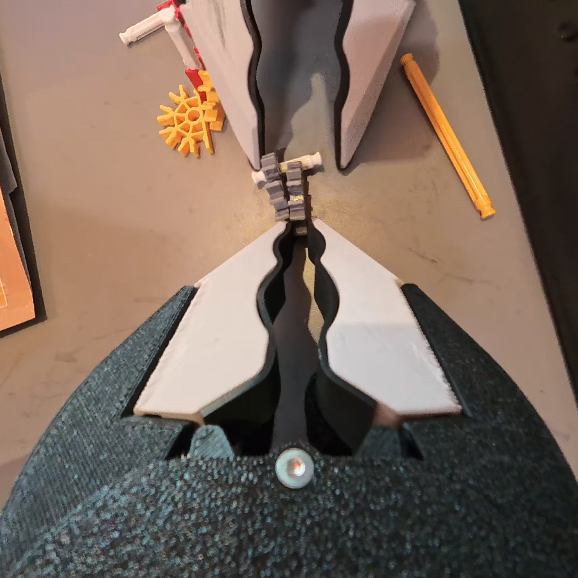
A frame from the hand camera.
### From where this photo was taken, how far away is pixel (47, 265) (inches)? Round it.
~7in

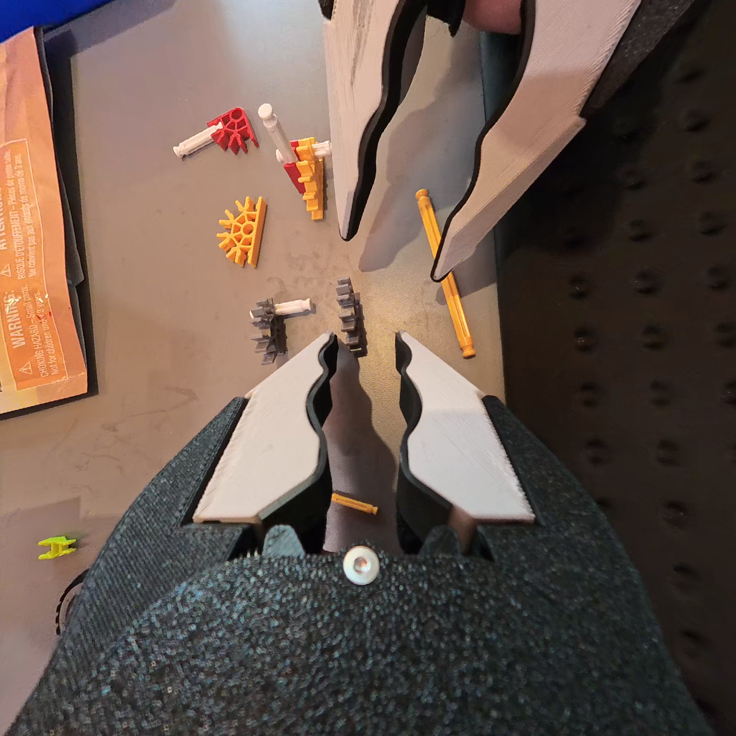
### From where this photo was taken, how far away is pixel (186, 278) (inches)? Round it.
~7in

